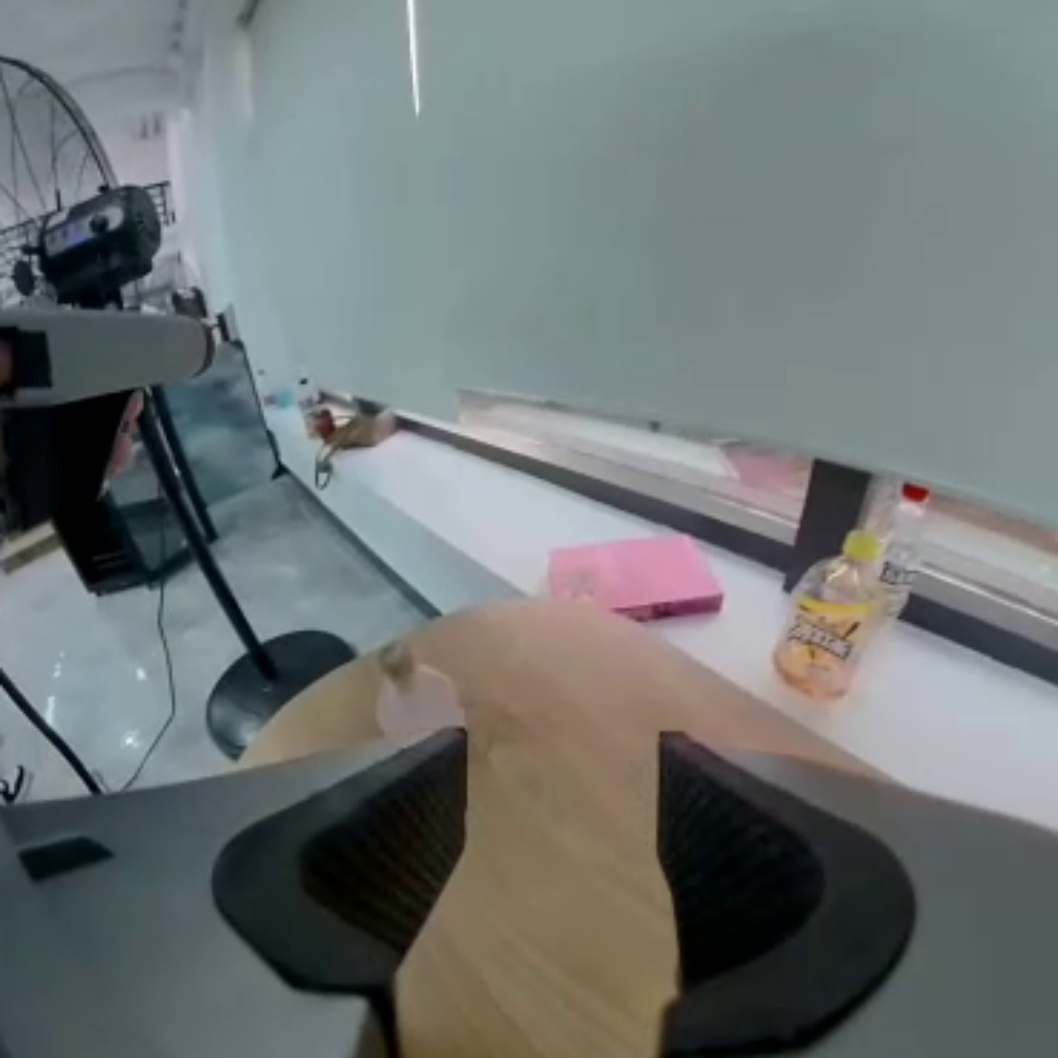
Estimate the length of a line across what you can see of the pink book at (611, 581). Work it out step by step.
Real size ~ 25.1 cm
Endpoints: (548, 588), (708, 572)
Size in the image = sqrt((708 - 548)**2 + (588 - 572)**2) = 161 px
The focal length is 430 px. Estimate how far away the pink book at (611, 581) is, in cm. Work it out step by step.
Distance = focal length * real size / size in the image = 430 * 25.1 / 161 = 67.0 cm
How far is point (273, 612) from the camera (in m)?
1.289
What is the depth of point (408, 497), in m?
1.032
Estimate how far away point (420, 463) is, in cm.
120.2
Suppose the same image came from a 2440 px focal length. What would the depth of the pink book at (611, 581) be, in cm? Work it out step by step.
Distance = focal length * real size / size in the image = 2440 * 25.1 / 161 = 380.4 cm
